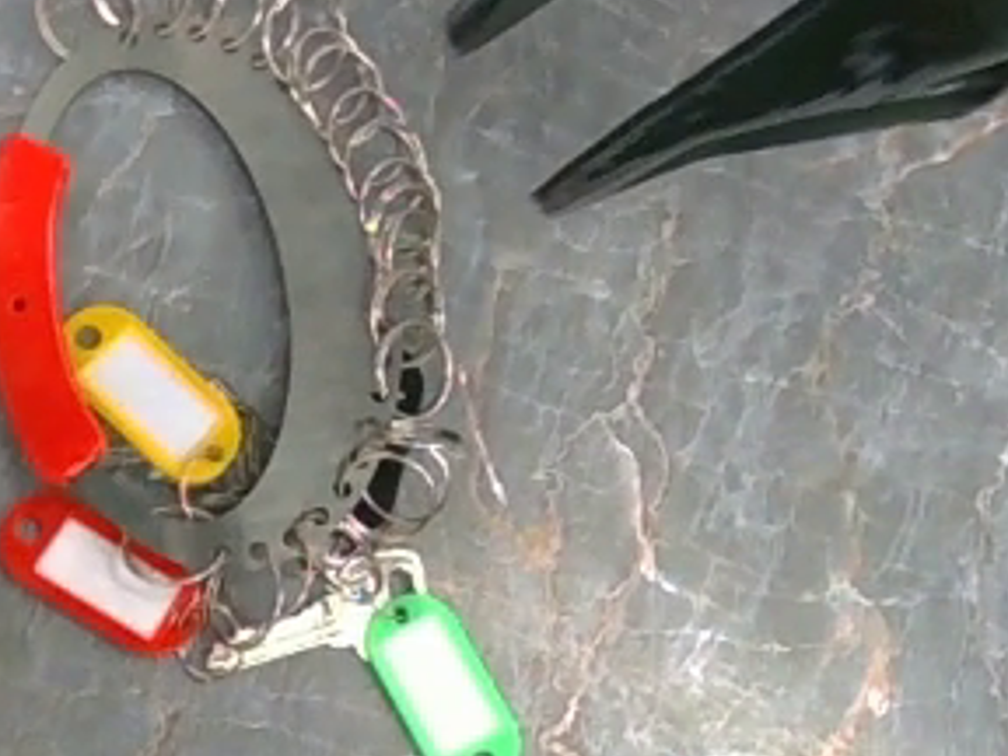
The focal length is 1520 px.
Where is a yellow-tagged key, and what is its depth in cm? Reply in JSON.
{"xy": [155, 400], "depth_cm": 33.8}
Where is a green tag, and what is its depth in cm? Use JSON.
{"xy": [421, 652], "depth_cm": 34.3}
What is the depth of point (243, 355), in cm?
35.0
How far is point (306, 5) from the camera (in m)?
0.363
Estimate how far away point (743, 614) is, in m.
0.362
